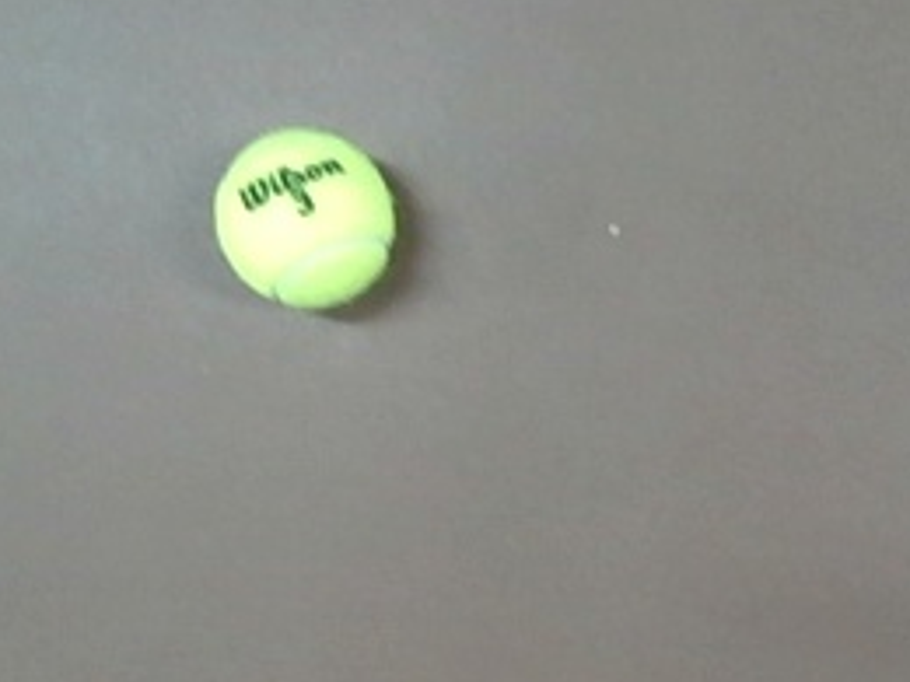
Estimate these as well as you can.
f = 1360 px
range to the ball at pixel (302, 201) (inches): 20.2
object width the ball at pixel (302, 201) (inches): 2.7
